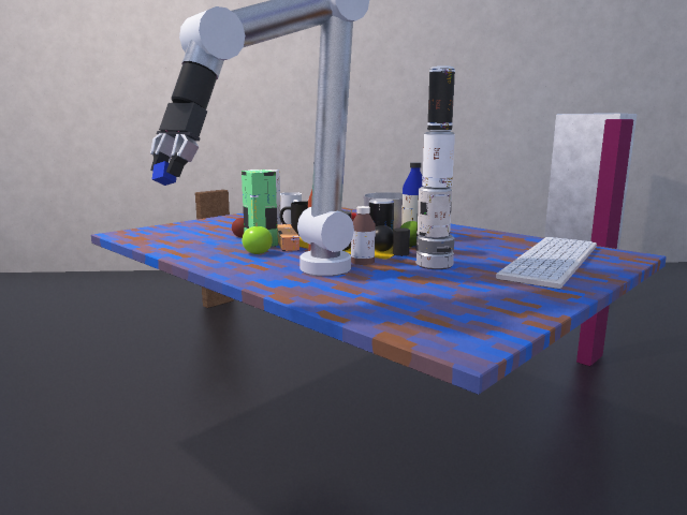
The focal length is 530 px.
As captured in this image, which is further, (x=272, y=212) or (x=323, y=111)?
(x=272, y=212)

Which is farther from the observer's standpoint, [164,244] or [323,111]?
[164,244]

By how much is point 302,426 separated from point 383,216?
3.031 ft

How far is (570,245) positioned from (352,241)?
0.575m

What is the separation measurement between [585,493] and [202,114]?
1487 mm

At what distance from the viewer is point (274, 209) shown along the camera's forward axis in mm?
1395

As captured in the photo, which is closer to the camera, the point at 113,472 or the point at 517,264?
the point at 517,264

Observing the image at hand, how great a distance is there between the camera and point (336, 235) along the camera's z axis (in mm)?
1130

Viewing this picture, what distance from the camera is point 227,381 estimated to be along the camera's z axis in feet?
7.306

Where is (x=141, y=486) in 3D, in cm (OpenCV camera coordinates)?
(-60.7, 68.7, 158.4)

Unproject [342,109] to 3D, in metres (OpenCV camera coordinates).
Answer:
(-0.001, -0.306, 1.094)

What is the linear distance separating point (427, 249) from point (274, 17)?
57.1cm

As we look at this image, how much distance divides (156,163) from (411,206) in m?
0.732

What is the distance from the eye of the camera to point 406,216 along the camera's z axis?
146.8 centimetres

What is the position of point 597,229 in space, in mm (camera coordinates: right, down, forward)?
(1073, -120, 2231)

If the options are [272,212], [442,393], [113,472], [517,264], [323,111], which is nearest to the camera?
[323,111]

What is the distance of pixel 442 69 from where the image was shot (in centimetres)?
109.8

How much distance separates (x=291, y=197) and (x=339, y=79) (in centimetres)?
63.2

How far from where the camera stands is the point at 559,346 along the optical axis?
257.9cm

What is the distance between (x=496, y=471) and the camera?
1.652 m

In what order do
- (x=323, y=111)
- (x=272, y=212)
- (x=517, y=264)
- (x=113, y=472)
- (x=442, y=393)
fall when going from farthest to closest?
(x=442, y=393)
(x=113, y=472)
(x=272, y=212)
(x=517, y=264)
(x=323, y=111)

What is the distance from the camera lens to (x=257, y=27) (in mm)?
975

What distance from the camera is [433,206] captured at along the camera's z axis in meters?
1.160
